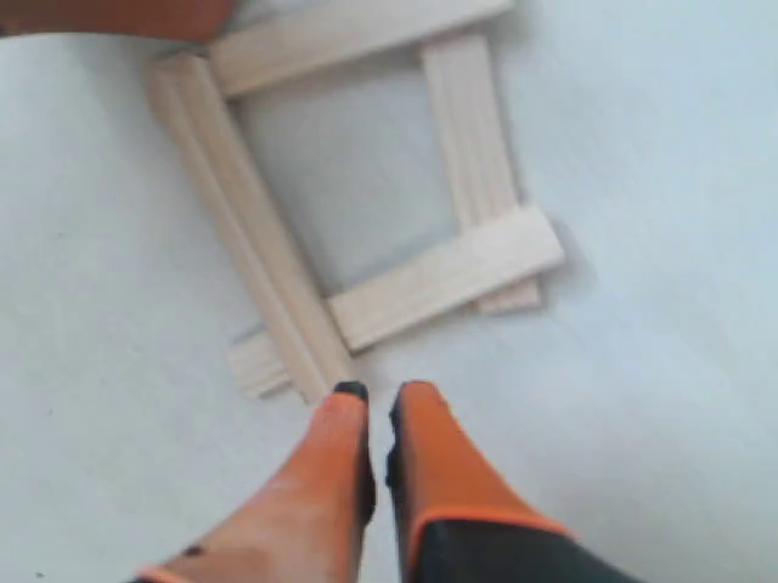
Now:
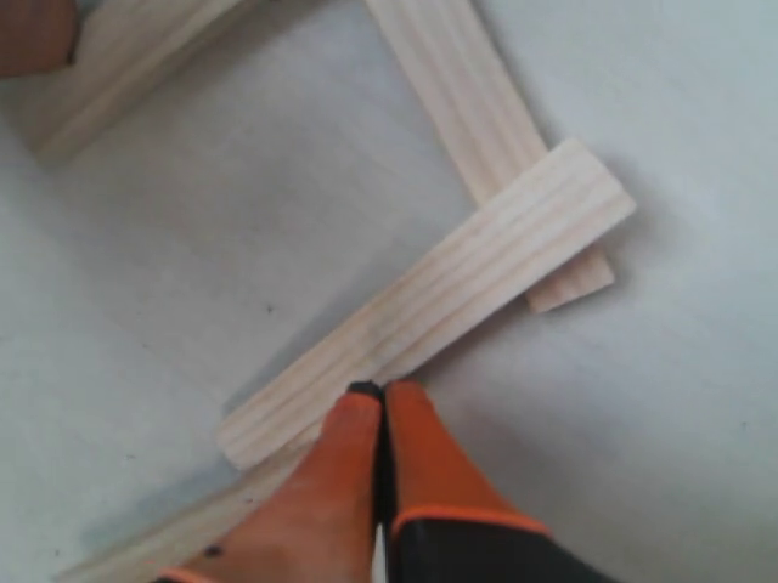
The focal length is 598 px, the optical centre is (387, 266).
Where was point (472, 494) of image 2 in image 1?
on the gripper
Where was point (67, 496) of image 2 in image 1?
[85, 371]
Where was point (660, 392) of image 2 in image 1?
[553, 394]
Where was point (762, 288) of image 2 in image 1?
[637, 338]
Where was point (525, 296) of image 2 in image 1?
[476, 300]
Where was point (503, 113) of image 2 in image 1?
[497, 174]
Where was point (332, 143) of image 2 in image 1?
[372, 160]
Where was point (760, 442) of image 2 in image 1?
[611, 445]
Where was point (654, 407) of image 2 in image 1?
[546, 403]
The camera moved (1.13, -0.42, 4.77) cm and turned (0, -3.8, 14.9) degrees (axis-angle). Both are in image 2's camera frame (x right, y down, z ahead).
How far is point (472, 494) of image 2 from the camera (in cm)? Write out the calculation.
Match in image 1: it moves with the camera, so can't triangulate
Estimated depth: about 7.8 cm
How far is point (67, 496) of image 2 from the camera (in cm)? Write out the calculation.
Match in image 1: (85, 371)
Lens distortion: small
With the camera's turn undone = (85, 371) rotated by (0, 3.8, -14.9) degrees = (168, 435)
Shift in x = 168 - 67 = 101 px
Pixels from centre = 168 - 387 = -219 px
Depth = (focal length * move right - pixels from centre * move ahead) / shift = (598 * 1.13 - (-219) * 4.77) / 101 = (675.74 - (-1044.63)) / 101 = 1720.37 / 101 = 17.0 cm
